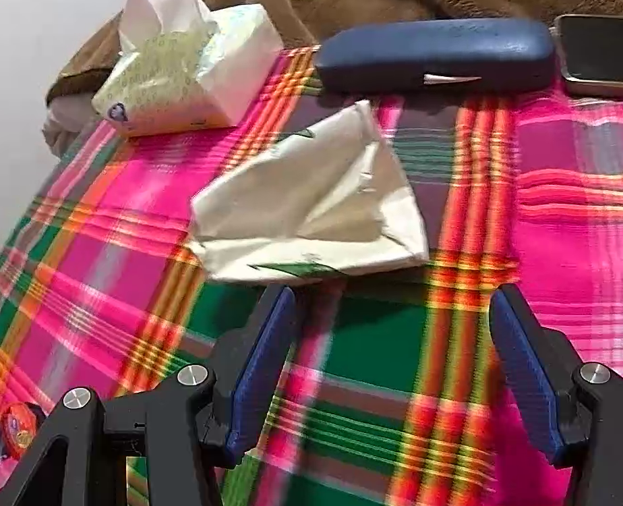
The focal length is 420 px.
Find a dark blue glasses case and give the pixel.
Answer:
(437, 54)

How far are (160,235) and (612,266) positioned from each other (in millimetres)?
226

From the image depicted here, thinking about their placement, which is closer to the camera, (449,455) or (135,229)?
(449,455)

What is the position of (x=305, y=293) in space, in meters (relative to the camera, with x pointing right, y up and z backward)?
(-0.003, -0.017, -0.174)

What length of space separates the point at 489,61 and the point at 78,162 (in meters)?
0.355

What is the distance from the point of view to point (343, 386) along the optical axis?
0.146 m

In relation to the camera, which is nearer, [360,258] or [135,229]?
[360,258]

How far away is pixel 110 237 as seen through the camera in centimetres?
25.3

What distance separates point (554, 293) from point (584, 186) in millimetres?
52

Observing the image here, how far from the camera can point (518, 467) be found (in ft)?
0.347

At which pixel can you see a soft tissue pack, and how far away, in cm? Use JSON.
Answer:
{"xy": [182, 74], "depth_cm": 24.5}

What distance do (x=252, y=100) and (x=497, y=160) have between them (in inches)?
7.03

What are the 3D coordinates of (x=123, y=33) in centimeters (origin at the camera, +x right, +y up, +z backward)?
(-15.3, 15.8, -26.5)

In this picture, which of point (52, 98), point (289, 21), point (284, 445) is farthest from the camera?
point (52, 98)

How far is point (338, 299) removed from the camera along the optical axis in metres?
0.166

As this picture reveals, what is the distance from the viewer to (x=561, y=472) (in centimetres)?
9.8

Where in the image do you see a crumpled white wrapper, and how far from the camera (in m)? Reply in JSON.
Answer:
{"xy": [310, 202], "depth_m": 0.170}

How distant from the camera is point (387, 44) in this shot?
0.703ft

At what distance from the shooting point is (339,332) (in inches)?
6.23

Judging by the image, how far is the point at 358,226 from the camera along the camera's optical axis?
0.167 m
